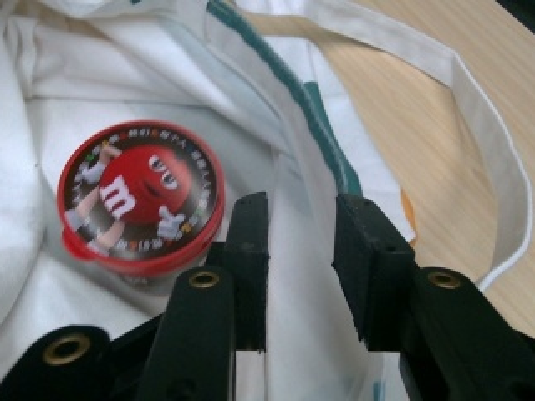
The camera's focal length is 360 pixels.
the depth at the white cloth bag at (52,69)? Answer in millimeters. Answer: 226 mm
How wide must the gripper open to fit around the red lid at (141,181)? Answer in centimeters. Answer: 6.3 cm
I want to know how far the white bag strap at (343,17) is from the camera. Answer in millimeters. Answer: 293 mm
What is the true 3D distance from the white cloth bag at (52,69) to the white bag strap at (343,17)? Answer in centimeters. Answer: 21.7 cm
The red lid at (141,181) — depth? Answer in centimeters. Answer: 14.2 cm
